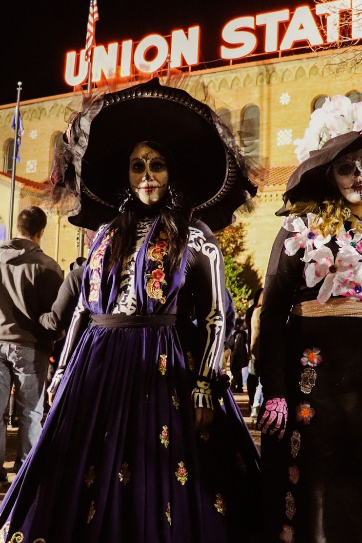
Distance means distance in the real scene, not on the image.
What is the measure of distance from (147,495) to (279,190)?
23703 millimetres

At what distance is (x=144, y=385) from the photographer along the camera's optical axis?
2.63 metres

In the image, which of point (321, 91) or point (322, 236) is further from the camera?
point (321, 91)

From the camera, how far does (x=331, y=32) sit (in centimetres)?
2326

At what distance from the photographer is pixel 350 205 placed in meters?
2.66

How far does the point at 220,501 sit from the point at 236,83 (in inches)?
1096

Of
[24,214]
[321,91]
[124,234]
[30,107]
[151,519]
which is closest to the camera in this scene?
[151,519]

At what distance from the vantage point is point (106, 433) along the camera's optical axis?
2.57 m

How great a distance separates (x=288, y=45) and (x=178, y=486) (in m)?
28.1

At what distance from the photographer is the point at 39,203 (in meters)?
3.53

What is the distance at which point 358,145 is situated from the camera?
103 inches

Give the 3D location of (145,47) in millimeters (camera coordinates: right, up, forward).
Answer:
(-1688, 10862, 31471)

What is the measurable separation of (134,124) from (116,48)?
3060 cm

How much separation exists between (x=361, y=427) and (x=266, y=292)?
0.66 m

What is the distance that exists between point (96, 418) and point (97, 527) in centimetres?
43

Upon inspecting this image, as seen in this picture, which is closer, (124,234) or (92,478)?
(92,478)

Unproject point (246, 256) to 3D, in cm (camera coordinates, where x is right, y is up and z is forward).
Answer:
(269, 62, 2605)

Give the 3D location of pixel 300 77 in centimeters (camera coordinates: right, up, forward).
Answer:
(519, 838, 2751)

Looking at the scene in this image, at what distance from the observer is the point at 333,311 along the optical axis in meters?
2.47

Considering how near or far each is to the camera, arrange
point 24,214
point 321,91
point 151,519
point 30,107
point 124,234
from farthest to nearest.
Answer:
1. point 30,107
2. point 321,91
3. point 24,214
4. point 124,234
5. point 151,519

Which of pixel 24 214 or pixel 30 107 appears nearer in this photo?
pixel 24 214

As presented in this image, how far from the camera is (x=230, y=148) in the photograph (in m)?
3.08

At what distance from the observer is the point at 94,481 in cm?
250
